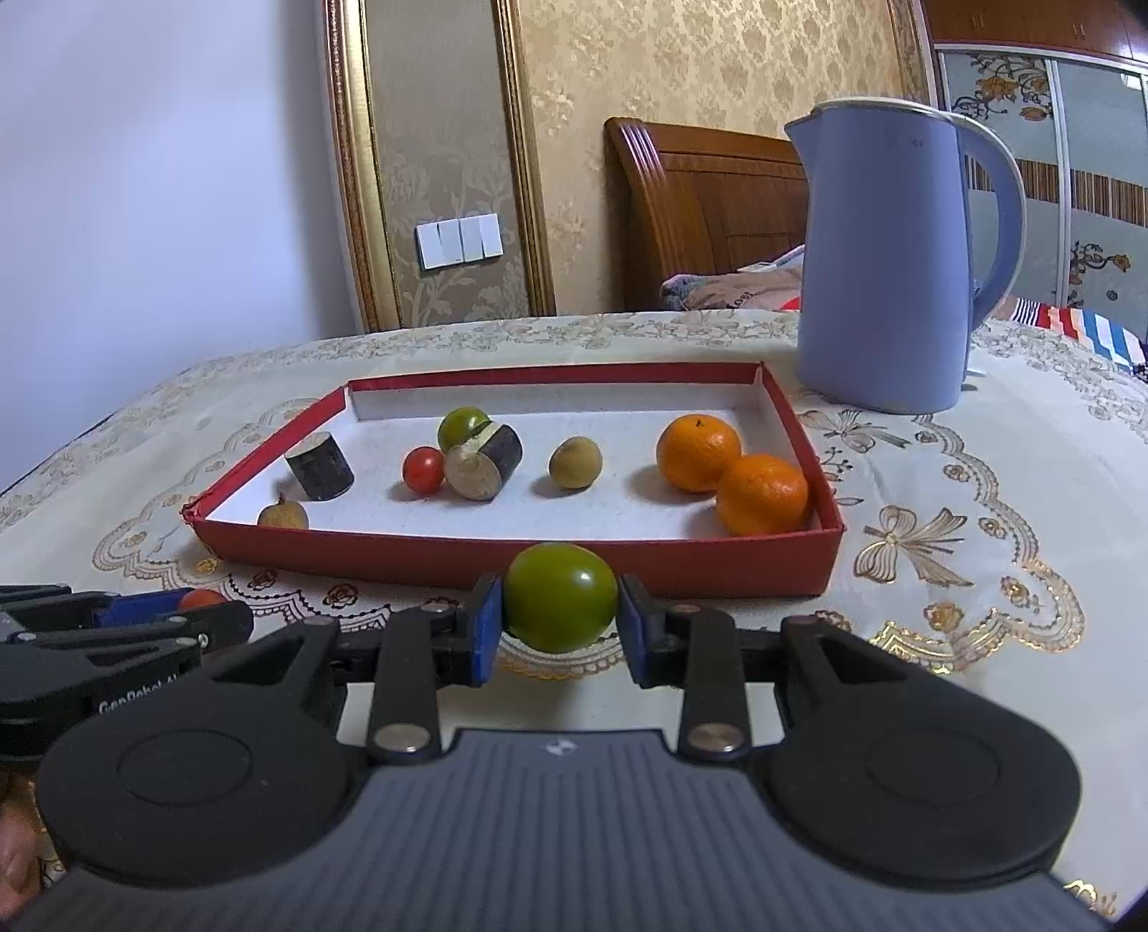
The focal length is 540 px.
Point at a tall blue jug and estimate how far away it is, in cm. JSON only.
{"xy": [895, 305], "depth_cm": 31.6}
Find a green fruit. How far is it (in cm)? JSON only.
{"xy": [560, 590], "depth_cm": 13.0}
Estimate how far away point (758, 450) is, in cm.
30.5
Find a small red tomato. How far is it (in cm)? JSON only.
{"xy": [424, 461], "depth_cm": 30.0}
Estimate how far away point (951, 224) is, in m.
0.283
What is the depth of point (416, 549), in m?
0.215
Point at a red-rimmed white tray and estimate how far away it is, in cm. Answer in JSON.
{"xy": [623, 512], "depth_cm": 26.6}
